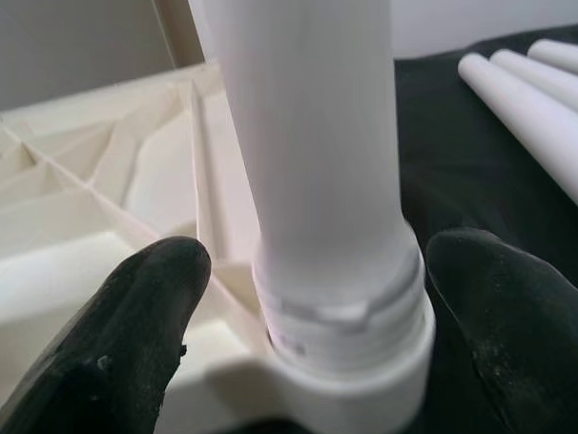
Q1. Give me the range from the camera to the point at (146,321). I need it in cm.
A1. Around 6.8 centimetres

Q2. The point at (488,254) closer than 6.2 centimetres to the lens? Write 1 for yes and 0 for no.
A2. 0

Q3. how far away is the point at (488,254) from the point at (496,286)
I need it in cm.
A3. Around 0.9 centimetres

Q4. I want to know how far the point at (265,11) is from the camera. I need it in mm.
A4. Around 63 millimetres

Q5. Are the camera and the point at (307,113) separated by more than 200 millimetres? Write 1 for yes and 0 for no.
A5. 0

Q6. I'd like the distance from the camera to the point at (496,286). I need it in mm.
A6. Around 74 millimetres

